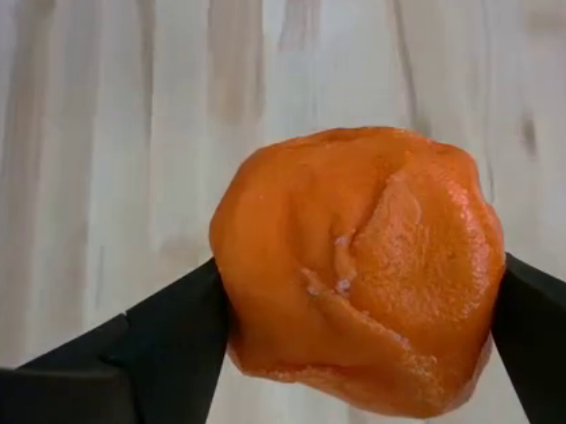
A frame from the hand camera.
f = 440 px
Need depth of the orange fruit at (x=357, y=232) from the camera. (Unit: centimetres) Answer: 9 cm
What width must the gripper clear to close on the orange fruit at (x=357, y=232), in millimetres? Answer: 61 mm
